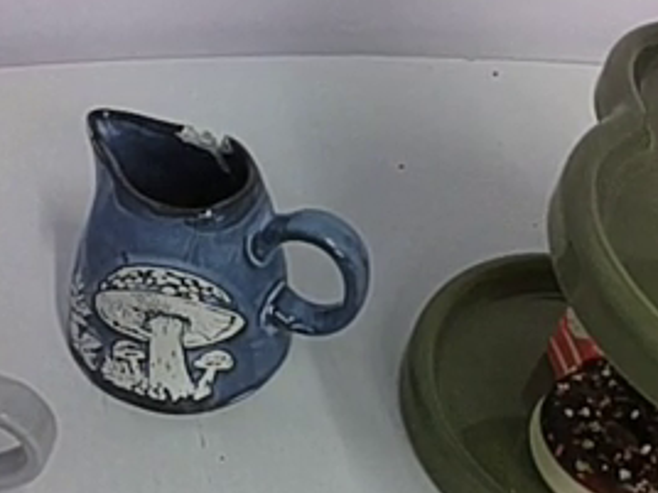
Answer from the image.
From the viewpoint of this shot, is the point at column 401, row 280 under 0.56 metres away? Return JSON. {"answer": true}
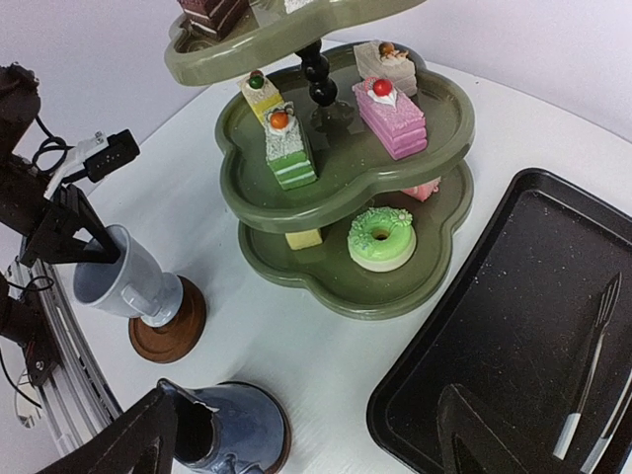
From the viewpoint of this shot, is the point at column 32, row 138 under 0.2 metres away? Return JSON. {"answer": false}
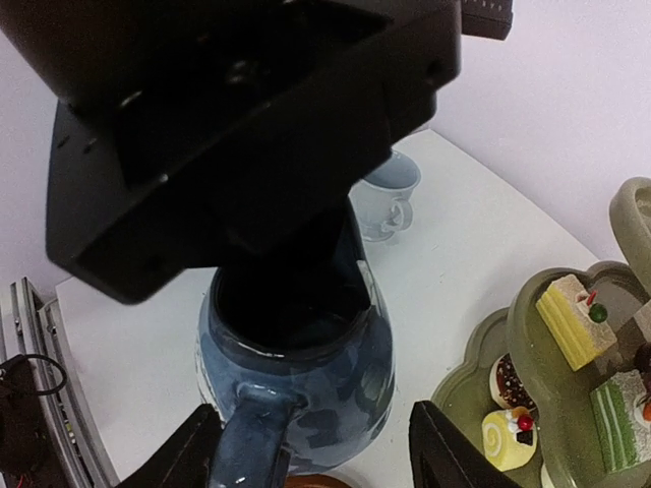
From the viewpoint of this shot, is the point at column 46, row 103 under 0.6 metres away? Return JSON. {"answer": true}
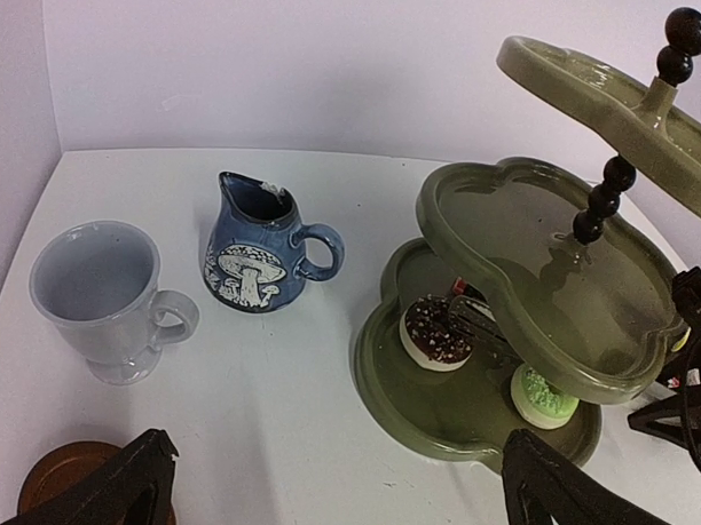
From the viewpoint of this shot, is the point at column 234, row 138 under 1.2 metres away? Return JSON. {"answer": true}
